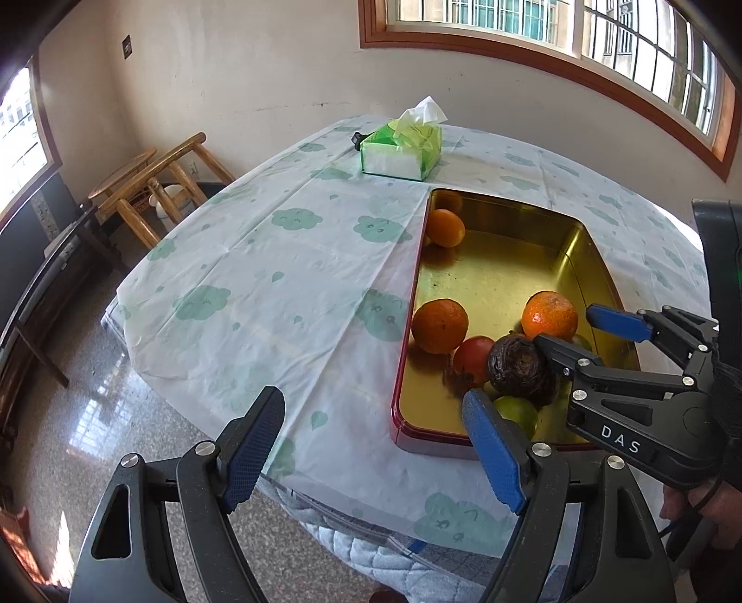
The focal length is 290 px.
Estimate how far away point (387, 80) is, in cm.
77.0
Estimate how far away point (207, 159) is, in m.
0.642
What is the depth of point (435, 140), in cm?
37.6
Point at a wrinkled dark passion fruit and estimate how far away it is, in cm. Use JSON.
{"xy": [519, 371], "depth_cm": 14.6}
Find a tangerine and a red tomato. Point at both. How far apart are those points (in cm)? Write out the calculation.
Tangerine: at (439, 321), depth ≈ 17.7 cm
Red tomato: at (470, 359), depth ≈ 17.7 cm
Difference in the image plane ≈ 3.3 cm
Depth difference = 17.7 - 17.7 = 0.0 cm
Straight-line distance = √(difference in the image plane² + depth difference²) = √(3.3² + 0.0²) = 3.3 cm
